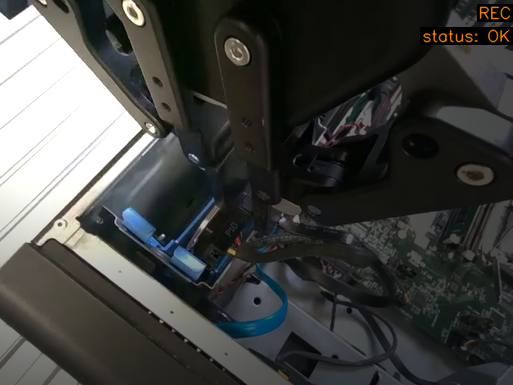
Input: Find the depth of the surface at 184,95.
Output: 3.4 in.
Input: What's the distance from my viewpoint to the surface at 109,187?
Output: 5.8 in.
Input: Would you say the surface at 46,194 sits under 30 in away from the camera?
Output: Yep.
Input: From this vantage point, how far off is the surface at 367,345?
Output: 11.6 in.
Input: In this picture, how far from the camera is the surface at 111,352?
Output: 4.9 in.
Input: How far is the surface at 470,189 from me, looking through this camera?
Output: 2.8 in.
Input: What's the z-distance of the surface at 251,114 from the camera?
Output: 3.1 in.
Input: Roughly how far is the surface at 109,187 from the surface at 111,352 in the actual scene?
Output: 2.8 in.
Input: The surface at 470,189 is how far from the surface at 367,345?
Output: 10.7 in.
